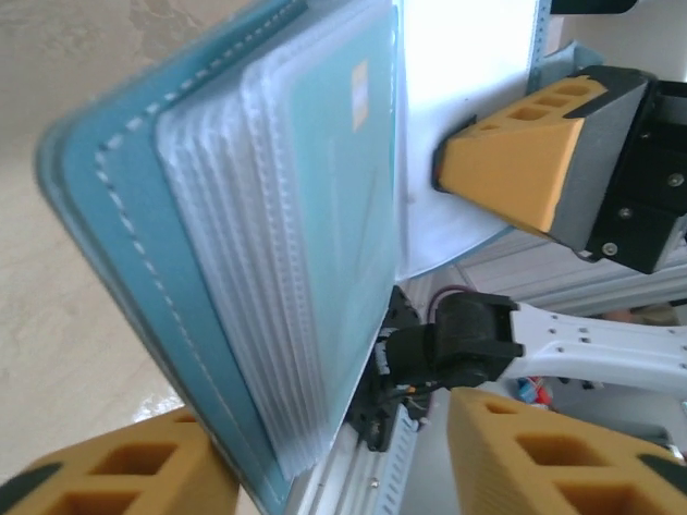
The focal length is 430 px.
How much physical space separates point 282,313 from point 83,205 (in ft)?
0.109

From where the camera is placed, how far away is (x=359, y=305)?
4.00 inches

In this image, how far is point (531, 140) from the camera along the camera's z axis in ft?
0.403

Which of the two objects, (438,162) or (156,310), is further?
(438,162)

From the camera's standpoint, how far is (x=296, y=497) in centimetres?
34.7

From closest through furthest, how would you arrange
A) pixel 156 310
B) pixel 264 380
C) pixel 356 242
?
pixel 156 310
pixel 264 380
pixel 356 242

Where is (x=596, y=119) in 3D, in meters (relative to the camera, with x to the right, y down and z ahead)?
(0.075, -0.041, 0.125)

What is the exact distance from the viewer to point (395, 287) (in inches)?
21.90

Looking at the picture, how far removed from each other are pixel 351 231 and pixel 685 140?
14.1 centimetres

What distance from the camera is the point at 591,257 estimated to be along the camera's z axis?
169 millimetres

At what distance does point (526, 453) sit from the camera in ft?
0.214

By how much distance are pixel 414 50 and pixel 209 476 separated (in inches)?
4.23

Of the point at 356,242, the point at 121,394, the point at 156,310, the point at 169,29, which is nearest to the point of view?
the point at 156,310

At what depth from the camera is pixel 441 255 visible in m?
0.154

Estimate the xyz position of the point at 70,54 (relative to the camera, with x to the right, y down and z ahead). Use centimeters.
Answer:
(-19.8, -14.7, 30.1)

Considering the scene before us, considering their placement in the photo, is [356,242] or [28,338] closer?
[356,242]

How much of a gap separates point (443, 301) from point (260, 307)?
396 millimetres

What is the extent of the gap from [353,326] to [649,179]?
130mm

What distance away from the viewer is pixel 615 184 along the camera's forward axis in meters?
0.161

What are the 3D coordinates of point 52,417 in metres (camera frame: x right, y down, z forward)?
(-0.162, 0.089, 0.232)

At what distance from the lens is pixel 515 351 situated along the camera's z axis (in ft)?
1.275

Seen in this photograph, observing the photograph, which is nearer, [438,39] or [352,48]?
[352,48]

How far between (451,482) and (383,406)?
0.180m
